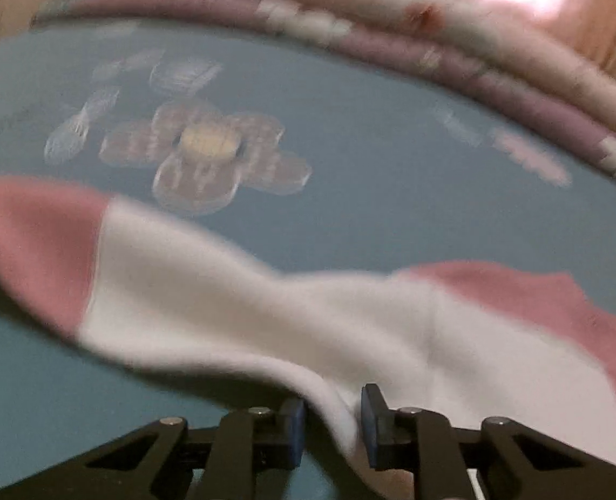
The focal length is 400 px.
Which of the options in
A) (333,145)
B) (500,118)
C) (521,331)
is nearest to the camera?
(521,331)

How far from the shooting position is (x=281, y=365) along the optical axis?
0.486 ft

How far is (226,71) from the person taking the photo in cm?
48.1

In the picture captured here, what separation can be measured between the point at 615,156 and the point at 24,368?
0.916m

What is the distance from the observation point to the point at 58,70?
417 millimetres

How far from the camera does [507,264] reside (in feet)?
0.927

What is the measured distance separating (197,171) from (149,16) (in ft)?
2.214

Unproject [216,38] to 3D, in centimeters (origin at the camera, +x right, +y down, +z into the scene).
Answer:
(-16.6, -37.8, 62.9)

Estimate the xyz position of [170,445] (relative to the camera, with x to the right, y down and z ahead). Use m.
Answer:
(-0.033, 0.044, 0.080)

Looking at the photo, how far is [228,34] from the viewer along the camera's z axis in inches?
26.16

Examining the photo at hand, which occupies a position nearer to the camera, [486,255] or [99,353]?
[99,353]

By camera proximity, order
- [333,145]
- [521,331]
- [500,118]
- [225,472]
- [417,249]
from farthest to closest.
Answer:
[500,118], [333,145], [417,249], [521,331], [225,472]

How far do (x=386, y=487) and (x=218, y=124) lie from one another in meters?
0.322

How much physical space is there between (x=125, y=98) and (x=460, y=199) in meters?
0.346

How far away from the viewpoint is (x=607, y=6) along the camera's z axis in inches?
54.14

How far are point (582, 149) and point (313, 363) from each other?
0.759 meters

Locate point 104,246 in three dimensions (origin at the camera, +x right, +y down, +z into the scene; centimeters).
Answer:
(-9.0, -0.4, 16.1)

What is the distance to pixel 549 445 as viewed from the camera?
0.069 meters

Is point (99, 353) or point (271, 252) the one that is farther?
point (271, 252)

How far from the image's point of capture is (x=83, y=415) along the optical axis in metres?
0.131

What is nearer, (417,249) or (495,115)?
(417,249)

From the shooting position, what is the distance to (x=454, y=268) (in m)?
0.238

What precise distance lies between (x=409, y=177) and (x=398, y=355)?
0.226m
